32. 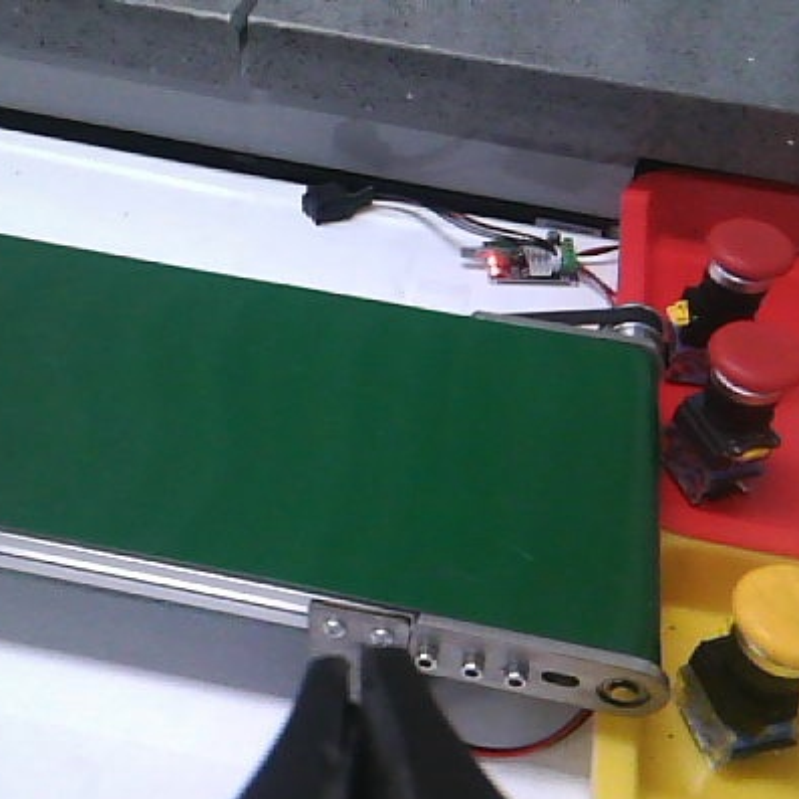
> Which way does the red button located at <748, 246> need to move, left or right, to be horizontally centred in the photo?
left
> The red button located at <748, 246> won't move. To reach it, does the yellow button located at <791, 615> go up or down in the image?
up
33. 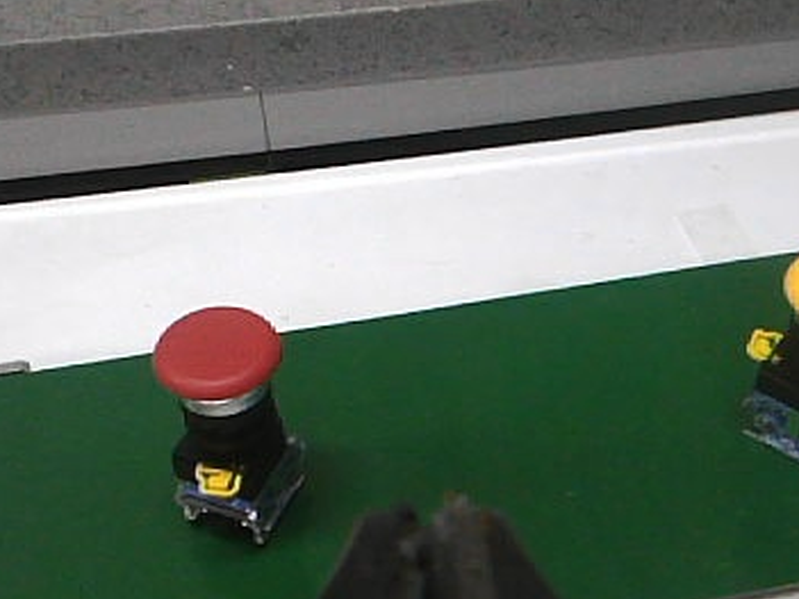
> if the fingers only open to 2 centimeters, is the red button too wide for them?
yes
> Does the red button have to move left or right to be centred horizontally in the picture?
right
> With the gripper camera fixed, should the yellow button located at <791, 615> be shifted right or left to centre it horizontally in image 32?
left
